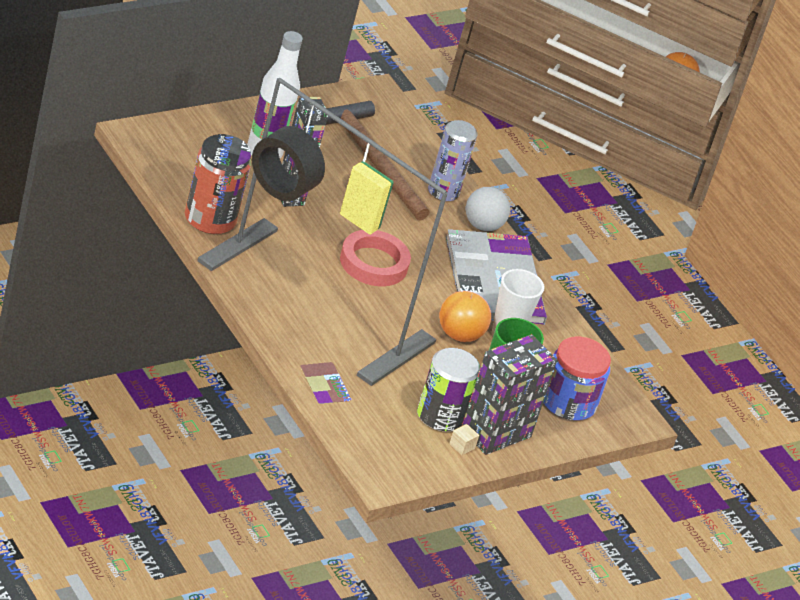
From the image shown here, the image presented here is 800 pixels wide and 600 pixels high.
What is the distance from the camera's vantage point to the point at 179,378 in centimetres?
614.7

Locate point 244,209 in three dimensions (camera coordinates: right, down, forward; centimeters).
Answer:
(-24.1, -14.0, 523.3)

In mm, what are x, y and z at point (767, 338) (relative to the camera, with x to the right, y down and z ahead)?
(715, 75, 6561)

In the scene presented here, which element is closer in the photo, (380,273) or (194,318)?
(380,273)

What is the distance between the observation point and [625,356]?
21.247 feet

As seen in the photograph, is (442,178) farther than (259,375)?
No

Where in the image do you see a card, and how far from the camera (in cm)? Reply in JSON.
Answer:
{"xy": [325, 383], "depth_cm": 508.4}

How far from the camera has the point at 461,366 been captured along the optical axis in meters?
5.013

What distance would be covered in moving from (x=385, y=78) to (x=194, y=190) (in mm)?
576

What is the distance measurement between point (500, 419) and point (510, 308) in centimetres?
25.1

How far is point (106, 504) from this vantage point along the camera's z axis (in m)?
5.859

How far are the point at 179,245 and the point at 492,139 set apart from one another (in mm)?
1741

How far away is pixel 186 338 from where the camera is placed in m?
6.152

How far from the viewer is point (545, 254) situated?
262.21 inches

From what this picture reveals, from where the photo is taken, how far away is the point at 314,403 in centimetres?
504.6

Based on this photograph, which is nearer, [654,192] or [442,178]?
[442,178]

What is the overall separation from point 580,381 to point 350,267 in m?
0.437

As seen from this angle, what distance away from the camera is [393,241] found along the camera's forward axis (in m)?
5.340
